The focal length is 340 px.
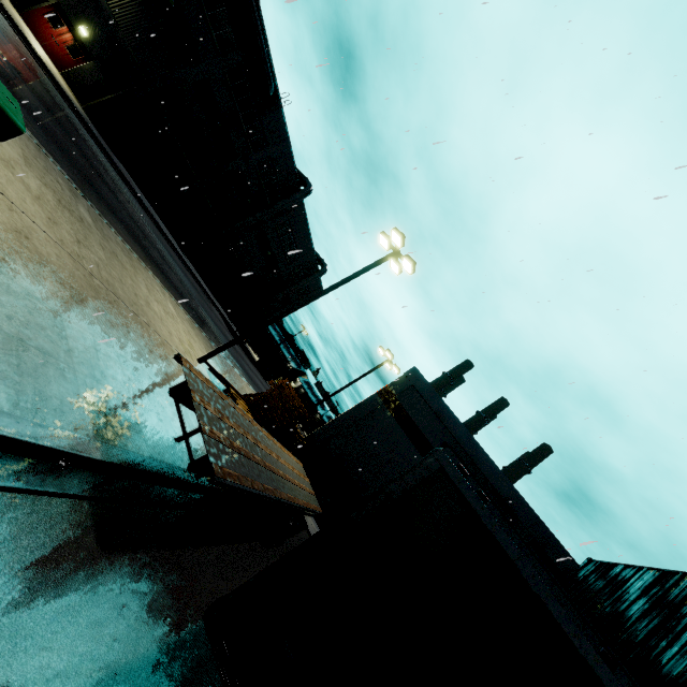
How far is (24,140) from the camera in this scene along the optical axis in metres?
8.93

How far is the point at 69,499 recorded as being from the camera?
417 centimetres

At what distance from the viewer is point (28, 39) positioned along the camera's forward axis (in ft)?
61.4

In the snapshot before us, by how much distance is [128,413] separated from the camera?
611 cm

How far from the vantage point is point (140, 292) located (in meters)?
11.3

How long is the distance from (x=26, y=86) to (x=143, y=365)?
1436 centimetres

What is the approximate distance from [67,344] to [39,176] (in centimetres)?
595

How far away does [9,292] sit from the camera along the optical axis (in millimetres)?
4832

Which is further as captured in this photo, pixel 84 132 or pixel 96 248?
pixel 84 132

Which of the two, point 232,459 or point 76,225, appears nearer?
point 232,459

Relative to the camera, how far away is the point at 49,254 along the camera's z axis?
6688 mm

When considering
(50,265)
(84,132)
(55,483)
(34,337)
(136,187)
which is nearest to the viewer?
(55,483)

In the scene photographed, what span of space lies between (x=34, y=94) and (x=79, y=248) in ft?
38.2

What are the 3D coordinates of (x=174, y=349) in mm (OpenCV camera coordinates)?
(-5664, 198, 11508)

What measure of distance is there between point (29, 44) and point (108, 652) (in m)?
28.2

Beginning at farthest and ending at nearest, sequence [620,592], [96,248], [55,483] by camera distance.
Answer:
[96,248] → [620,592] → [55,483]

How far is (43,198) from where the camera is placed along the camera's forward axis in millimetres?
7965

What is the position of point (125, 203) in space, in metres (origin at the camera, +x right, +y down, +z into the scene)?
(-13.01, -8.34, 20.45)

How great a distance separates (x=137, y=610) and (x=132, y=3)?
3332 centimetres

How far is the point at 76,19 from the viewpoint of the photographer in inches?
855

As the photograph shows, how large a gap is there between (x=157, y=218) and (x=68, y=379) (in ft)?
102

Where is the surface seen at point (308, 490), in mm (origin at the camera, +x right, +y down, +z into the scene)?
(-1268, 5325, 12484)

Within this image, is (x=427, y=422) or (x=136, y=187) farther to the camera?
(x=136, y=187)
